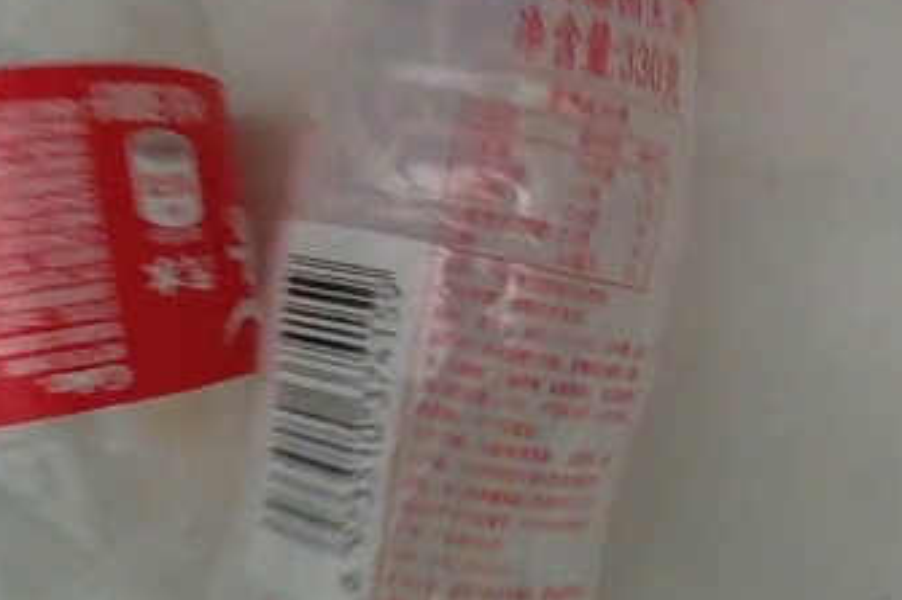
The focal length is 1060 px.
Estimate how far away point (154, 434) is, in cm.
14.2
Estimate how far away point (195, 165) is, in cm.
15.2
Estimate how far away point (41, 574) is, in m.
0.139
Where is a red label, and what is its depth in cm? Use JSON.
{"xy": [28, 238], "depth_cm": 13.5}
